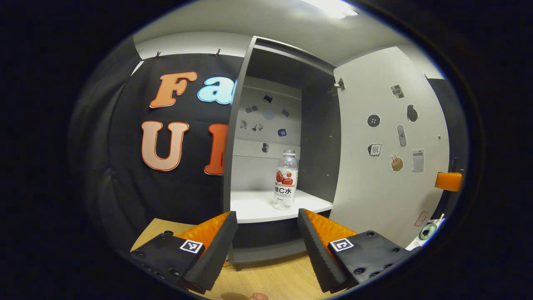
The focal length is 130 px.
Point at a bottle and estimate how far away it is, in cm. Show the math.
Location: (285, 181)
Endpoints: (275, 178), (296, 181)
Size in the image = √((296 − 275)² + (181 − 178)²) = 21 px
Physical size ≈ 6.1 cm
Depth = focal length × physical size / size in the image = 130 × 6.1 / 21 = 37.8 cm
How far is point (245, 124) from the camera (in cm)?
57.4
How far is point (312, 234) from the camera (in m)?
0.086
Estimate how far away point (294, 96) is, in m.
0.662
